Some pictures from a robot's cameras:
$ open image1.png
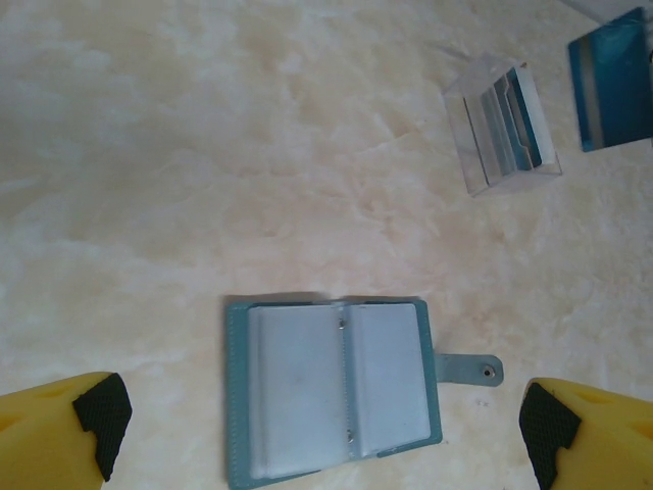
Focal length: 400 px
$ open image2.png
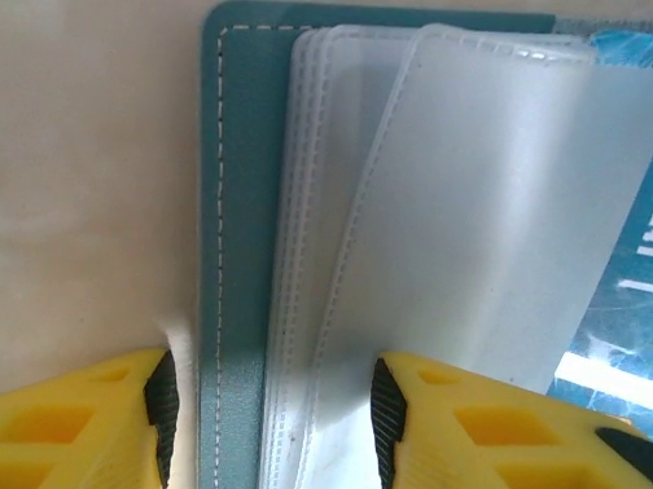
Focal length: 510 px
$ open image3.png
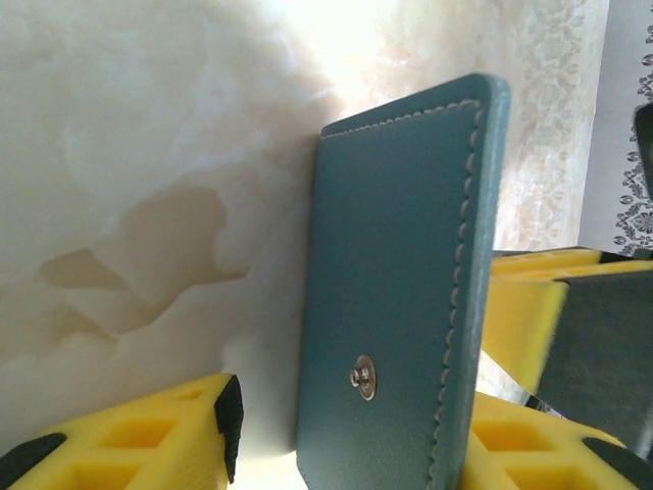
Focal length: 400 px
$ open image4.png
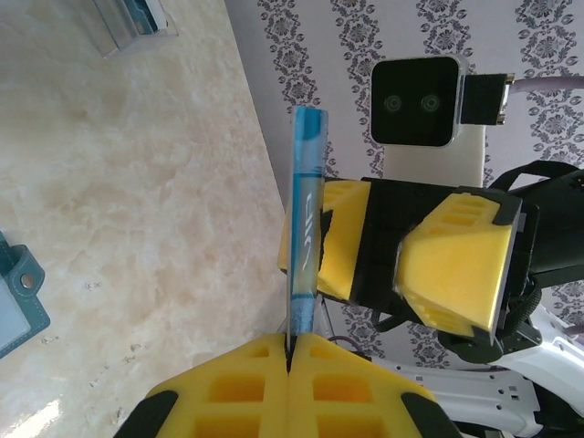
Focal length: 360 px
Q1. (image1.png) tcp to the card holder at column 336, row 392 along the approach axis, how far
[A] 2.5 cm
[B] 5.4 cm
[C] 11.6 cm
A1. C

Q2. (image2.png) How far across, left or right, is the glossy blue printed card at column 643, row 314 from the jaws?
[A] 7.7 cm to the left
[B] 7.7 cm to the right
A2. B

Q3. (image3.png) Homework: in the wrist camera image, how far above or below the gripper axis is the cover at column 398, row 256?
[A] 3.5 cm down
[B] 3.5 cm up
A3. B

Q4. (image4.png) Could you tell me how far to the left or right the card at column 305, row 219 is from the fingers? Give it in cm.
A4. 0.3 cm to the right

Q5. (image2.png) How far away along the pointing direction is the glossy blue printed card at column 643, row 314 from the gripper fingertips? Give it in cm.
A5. 1.5 cm

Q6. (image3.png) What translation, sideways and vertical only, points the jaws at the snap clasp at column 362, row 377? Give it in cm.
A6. 0.9 cm to the right, 0.4 cm up

